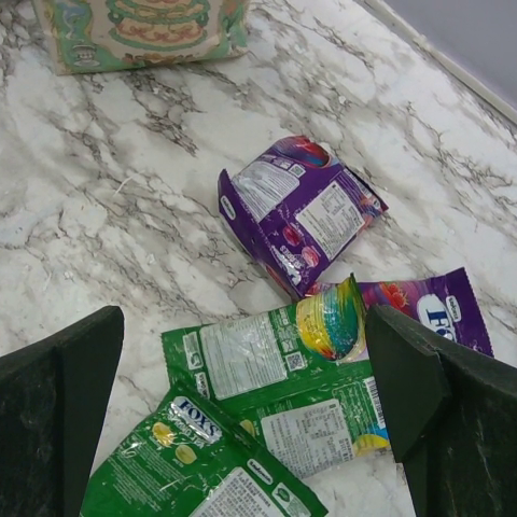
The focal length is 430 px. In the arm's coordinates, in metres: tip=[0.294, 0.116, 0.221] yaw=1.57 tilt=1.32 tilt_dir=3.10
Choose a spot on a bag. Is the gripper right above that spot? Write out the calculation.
Bag: pixel (93, 35)
Going straight down, the gripper lands at: (212, 391)
Error right in the image ≈ -0.124 m
Error up in the image ≈ 0.311 m
Image right, in the arm's axes = (cos(yaw), sin(yaw)) = (cos(1.57), sin(1.57)) = (0.001, 1.000)
Image up, in the arm's axes = (-sin(yaw), cos(yaw)) = (-1.000, 0.001)
Move = error right * image right + error up * image up = -0.124 * (0.001, 1.000) + 0.311 * (-1.000, 0.001) = (-0.311, -0.124) m
New position = tip + move = (0.294, 0.116) + (-0.311, -0.124) = (-0.017, -0.008) m
Distance to move = sqrt((-0.311)^2 + (-0.124)^2) = 0.335 m
Lined up (within 0.02 m)? 0.335 >= 0.02, so no
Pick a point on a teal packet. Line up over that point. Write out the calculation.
Teal packet: pixel (189, 462)
Going straight down, the gripper lands at: (212, 391)
Error right in the image ≈ -0.015 m
Error up in the image ≈ -0.048 m
Image right, in the arm's axes = (cos(yaw), sin(yaw)) = (cos(1.57), sin(1.57)) = (0.001, 1.000)
Image up, in the arm's axes = (-sin(yaw), cos(yaw)) = (-1.000, 0.001)
Move = error right * image right + error up * image up = -0.015 * (0.001, 1.000) + (-0.048) * (-1.000, 0.001) = (0.048, -0.015) m
New position = tip + move = (0.294, 0.116) + (0.048, -0.015) = (0.342, 0.101) m
Distance to move = sqrt(0.048^2 + (-0.015)^2) = 0.050 m
Lined up to begin with (within 0.02 m)? 0.050 >= 0.02, so no
